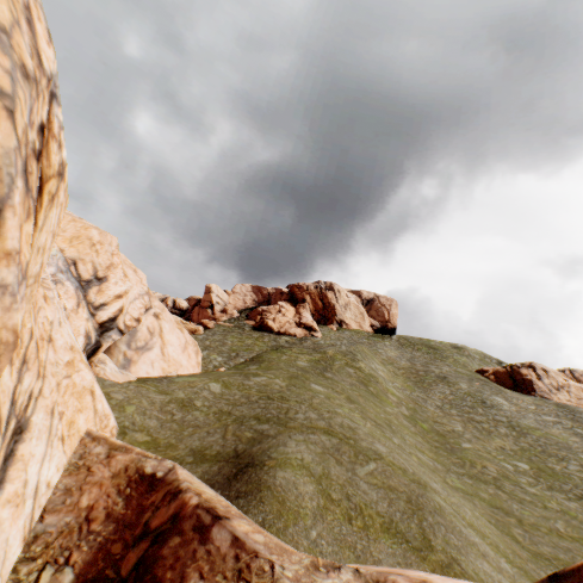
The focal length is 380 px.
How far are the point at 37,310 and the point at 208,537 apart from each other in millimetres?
6916

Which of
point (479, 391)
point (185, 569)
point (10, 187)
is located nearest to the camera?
point (10, 187)

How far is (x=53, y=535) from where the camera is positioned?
8.99 meters

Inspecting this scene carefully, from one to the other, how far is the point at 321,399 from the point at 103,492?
12.8 metres

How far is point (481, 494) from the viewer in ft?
59.8

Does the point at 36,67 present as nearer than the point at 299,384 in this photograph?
Yes

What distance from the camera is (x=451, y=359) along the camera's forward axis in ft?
223

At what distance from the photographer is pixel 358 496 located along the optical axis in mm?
11782

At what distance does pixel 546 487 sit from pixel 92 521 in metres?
23.9

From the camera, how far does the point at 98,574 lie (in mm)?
8088

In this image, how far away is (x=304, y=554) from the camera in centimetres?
768

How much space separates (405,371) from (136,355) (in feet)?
125

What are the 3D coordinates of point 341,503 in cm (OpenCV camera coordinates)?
(150, 620, 1121)

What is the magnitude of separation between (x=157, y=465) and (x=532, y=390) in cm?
5554

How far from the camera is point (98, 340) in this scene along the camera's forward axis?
18.1m

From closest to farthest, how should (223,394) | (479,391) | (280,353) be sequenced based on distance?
(223,394)
(280,353)
(479,391)

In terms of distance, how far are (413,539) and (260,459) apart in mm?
5140

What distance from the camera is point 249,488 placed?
11055 mm

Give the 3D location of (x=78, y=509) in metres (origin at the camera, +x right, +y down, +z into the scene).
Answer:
(-5.13, 5.28, 9.67)

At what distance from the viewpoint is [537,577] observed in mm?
11586

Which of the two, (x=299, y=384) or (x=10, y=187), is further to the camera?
(x=299, y=384)

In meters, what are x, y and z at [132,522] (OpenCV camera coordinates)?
(-3.66, 5.39, 9.25)

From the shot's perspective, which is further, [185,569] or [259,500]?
[259,500]
